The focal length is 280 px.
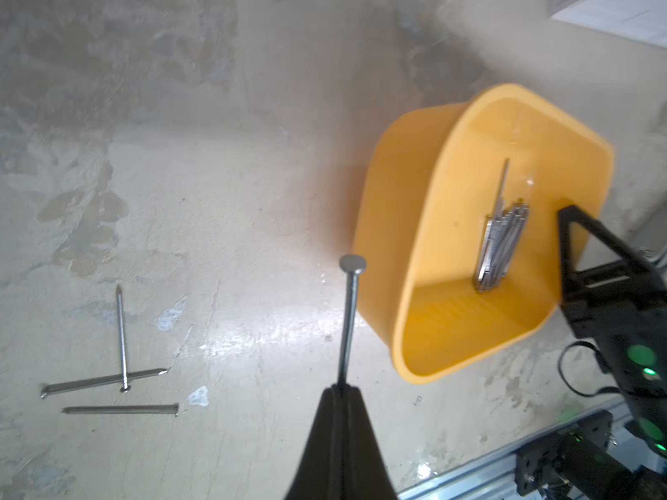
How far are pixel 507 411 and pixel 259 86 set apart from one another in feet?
1.478

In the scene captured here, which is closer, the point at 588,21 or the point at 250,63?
the point at 250,63

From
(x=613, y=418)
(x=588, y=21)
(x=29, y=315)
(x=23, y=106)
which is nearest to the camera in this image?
(x=23, y=106)

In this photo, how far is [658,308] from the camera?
0.657ft

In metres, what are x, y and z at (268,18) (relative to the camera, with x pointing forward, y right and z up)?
(0.199, -0.046, 0.155)

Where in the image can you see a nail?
[349, 313]

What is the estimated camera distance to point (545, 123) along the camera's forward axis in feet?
0.608

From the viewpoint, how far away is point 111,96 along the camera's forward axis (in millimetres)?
184

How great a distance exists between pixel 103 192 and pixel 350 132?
18.0 cm

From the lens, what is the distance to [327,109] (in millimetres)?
223

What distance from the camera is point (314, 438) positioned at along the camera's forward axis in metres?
0.073

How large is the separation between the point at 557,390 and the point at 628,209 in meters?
0.255

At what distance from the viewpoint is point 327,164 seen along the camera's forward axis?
231mm

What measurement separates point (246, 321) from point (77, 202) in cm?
13.5

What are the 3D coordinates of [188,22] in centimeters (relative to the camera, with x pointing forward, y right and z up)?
(18.7, -9.5, 14.2)

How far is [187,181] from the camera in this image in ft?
0.672

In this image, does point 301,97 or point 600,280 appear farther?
point 600,280

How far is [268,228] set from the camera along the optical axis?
0.745ft
